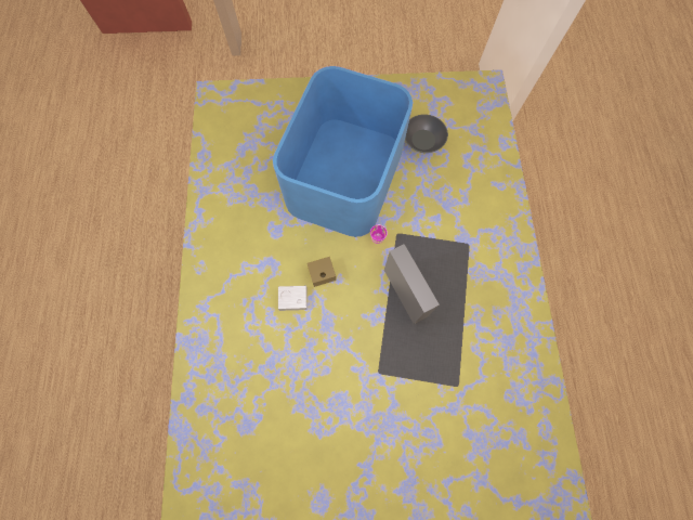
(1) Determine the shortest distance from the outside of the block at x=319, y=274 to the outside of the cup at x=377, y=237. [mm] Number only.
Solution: 127
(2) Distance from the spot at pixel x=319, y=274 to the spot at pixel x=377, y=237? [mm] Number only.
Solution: 202
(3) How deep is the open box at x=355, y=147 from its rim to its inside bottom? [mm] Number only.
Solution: 212
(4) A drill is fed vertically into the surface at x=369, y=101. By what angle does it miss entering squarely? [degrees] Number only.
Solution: 90
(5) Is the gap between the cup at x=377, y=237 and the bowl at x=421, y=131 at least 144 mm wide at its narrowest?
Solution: Yes
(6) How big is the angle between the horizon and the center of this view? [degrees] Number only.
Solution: 72
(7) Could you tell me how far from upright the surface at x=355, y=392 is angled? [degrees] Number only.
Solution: 90
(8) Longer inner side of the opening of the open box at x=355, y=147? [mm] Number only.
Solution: 340
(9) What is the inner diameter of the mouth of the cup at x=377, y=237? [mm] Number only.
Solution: 43
